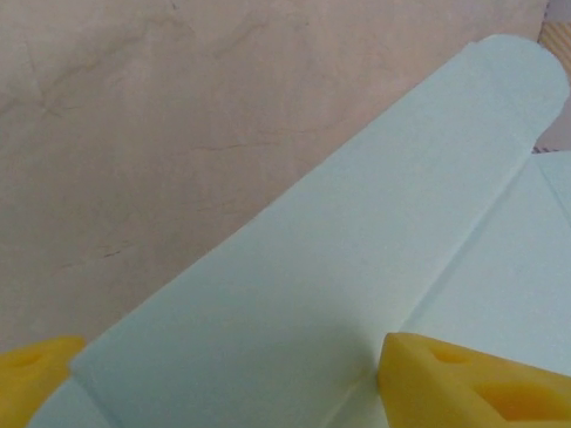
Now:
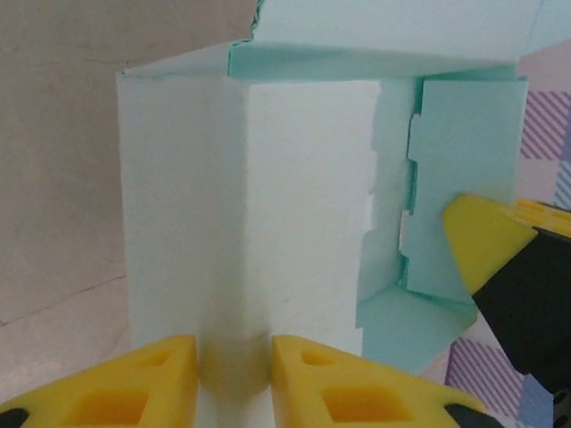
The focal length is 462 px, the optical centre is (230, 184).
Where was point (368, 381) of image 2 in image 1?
on the gripper
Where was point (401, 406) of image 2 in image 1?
on the gripper
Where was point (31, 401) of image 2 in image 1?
on the gripper
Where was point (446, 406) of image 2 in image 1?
on the gripper
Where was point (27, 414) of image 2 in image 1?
on the gripper
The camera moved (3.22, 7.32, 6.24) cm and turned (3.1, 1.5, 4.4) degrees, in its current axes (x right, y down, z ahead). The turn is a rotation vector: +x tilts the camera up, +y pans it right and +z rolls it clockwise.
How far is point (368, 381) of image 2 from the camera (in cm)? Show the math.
Match in image 1: it moves with the camera, so can't triangulate
Depth ≈ 7.0 cm
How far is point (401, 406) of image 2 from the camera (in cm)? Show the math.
Match in image 1: it moves with the camera, so can't triangulate
Depth ≈ 6.4 cm
